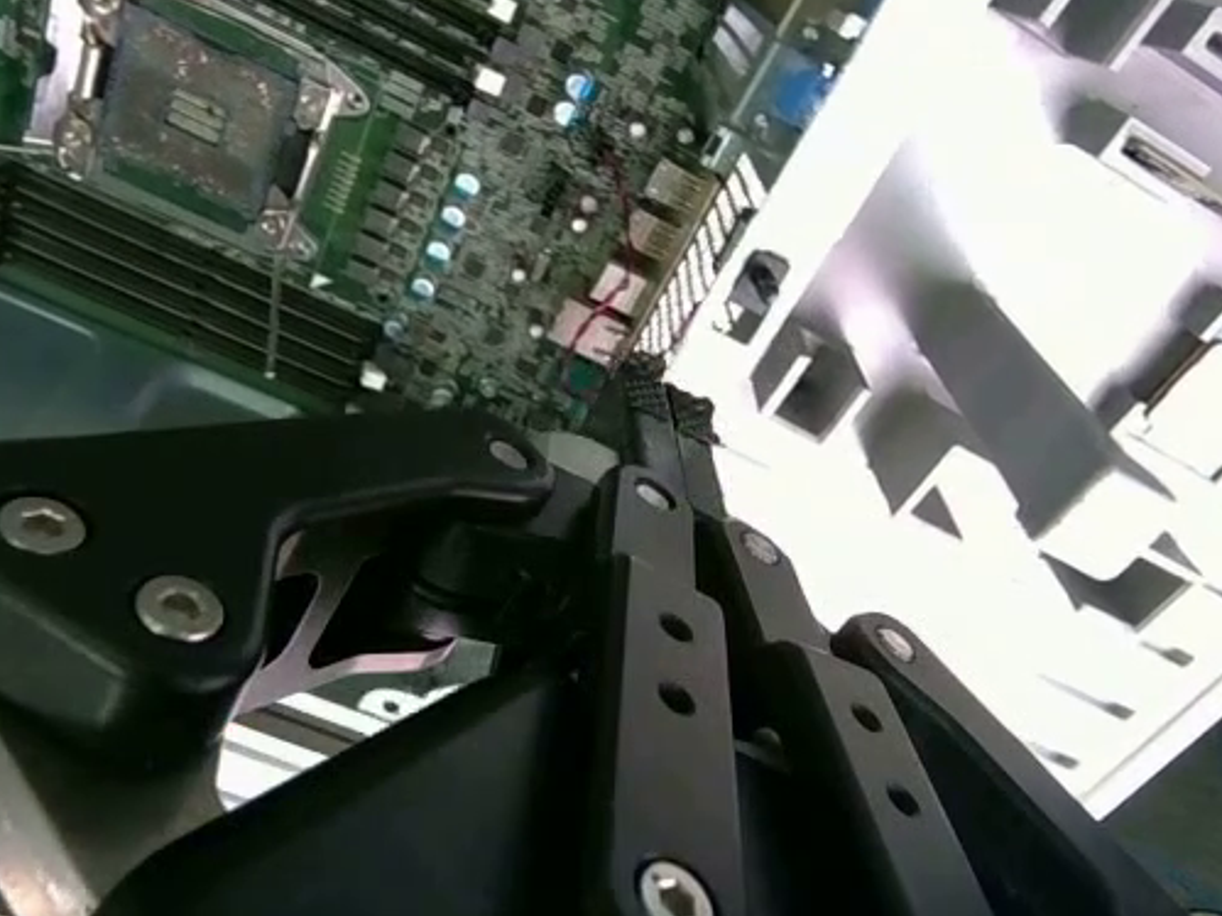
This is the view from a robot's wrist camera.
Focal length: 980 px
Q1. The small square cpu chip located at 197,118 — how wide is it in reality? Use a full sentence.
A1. To grasp the small square cpu chip located at 197,118, the gripper must open about 6 centimeters.

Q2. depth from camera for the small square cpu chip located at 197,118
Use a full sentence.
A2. The distance between the lens and the small square cpu chip located at 197,118 is 33 centimeters.

